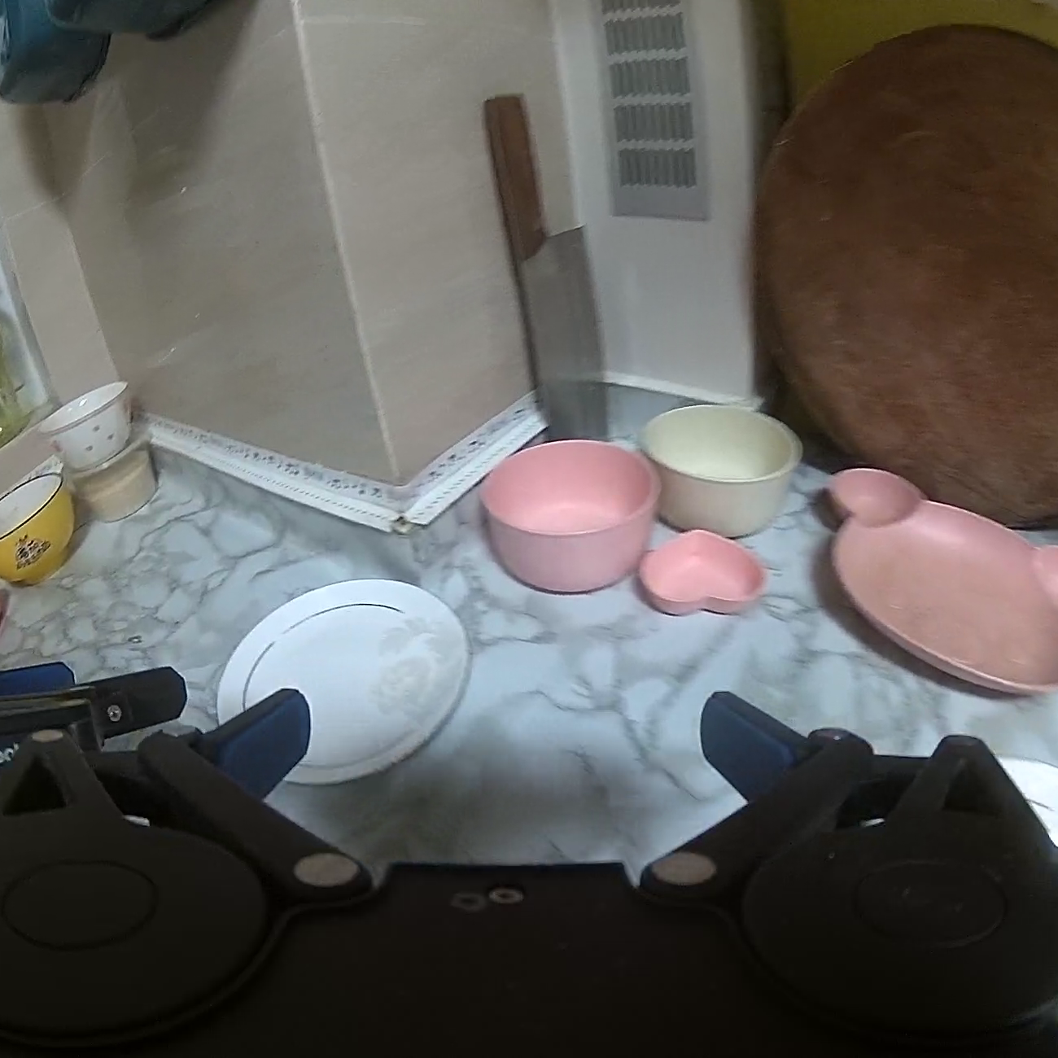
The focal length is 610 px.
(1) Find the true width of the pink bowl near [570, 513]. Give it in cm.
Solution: 10.4 cm
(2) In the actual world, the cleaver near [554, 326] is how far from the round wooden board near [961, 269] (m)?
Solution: 0.300 m
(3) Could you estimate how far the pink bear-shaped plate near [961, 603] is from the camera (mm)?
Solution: 320 mm
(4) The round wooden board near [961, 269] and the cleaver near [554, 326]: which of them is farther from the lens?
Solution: The cleaver
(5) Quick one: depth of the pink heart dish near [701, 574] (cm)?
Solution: 38.3 cm
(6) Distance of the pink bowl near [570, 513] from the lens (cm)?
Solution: 43.9 cm
